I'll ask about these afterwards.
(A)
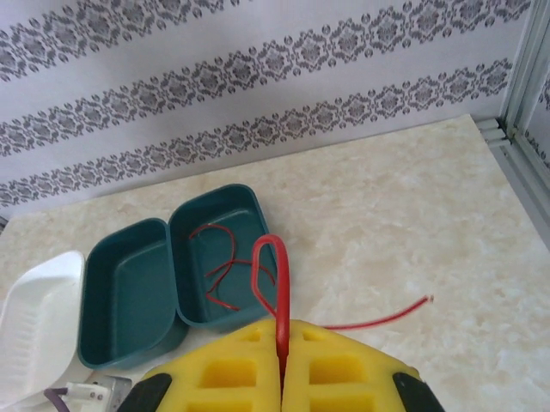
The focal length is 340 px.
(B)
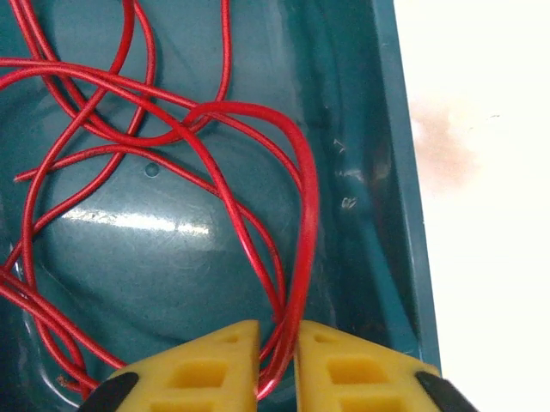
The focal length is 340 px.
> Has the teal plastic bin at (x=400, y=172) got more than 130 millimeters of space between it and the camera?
no
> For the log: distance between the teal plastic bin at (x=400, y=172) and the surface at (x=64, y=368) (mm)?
141 millimeters
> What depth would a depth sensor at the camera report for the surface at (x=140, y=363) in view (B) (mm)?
68 millimeters
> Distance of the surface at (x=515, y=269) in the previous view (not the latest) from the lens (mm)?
453 millimeters
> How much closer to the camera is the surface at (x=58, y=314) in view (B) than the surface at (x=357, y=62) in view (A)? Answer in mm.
428 millimeters
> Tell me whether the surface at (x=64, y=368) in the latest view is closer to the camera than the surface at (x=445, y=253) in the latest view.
yes
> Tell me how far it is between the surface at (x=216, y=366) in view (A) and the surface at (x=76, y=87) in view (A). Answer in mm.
663 millimeters
